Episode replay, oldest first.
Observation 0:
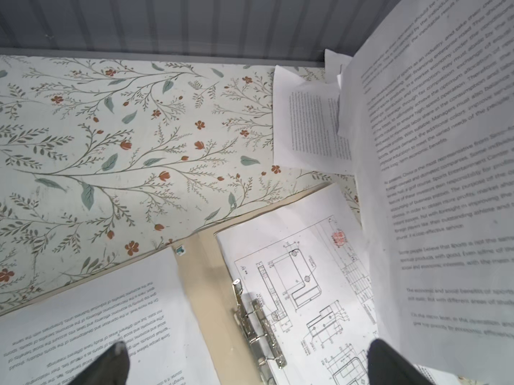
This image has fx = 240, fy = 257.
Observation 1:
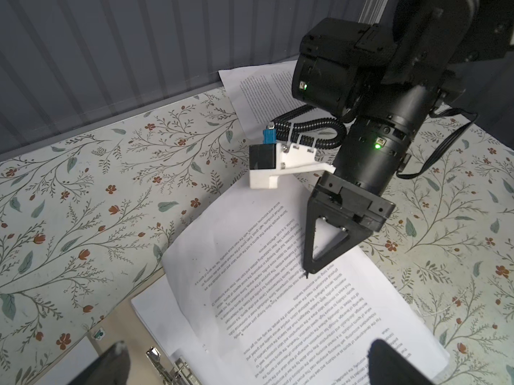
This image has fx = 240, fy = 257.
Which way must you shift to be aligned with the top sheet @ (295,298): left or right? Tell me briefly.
The answer is right.

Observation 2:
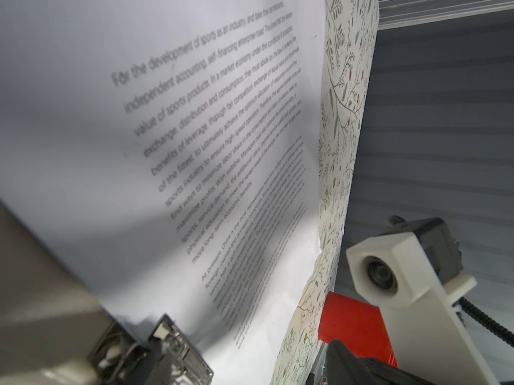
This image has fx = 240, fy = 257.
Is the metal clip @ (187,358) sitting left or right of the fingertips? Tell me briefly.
Looks like left.

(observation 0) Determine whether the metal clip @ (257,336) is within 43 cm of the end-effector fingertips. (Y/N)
Y

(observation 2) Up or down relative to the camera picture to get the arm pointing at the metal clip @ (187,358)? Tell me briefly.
Shift down, then it points at the metal clip @ (187,358).

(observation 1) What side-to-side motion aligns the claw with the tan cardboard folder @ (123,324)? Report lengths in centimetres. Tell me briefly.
I'd say 15.4 cm to the left.

